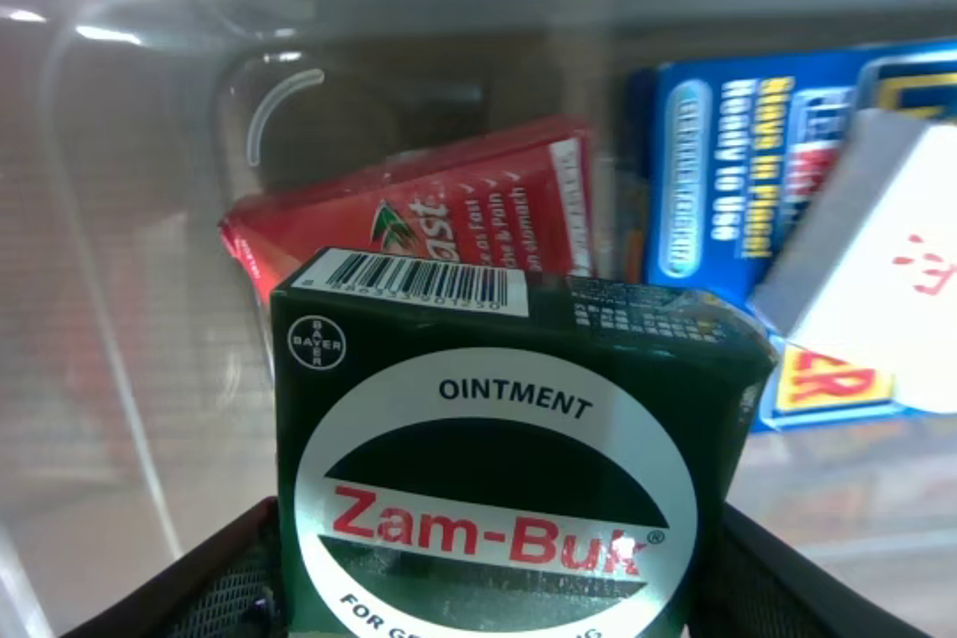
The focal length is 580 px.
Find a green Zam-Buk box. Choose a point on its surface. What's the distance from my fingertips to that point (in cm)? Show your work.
Where the fingertips would meet: at (469, 524), depth ~ 9.5 cm
Green Zam-Buk box: at (516, 404), depth ~ 7.0 cm
Forward = object depth - fingertip depth = 7.0 - 9.5 = -2.5 cm
Right of the fingertips ~ 0.6 cm
Down from the fingertips ~ -2.4 cm
Straight-line distance = sqrt(forward**2 + right**2 + down**2) = sqrt((-2.5)**2 + 0.6**2 + (-2.4)**2) = 3.5 cm
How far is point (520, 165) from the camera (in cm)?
12.3
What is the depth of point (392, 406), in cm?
7.1
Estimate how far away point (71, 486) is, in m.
0.187
